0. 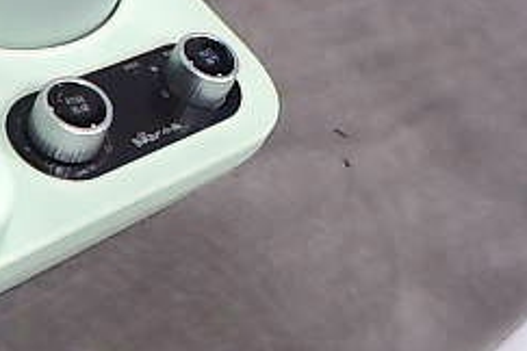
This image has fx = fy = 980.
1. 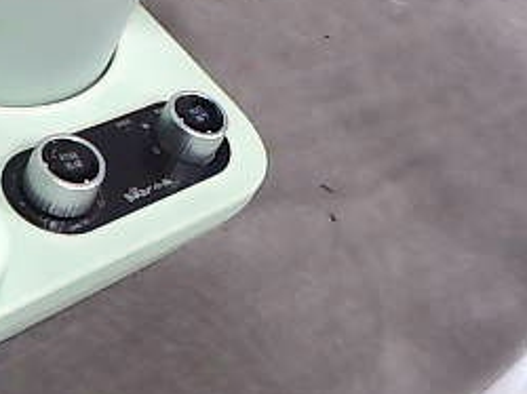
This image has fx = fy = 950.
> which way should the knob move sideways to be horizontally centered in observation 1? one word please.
right
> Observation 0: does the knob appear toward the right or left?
left
